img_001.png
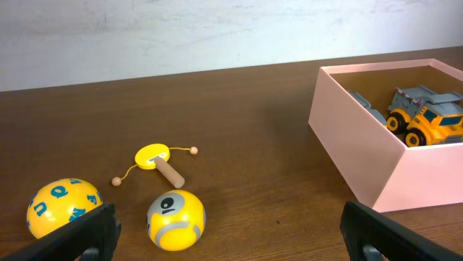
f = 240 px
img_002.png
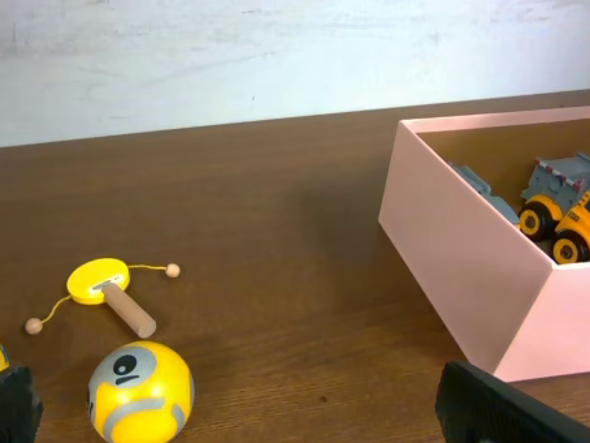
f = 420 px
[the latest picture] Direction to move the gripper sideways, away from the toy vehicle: left.
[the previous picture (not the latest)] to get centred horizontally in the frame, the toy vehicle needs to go left.
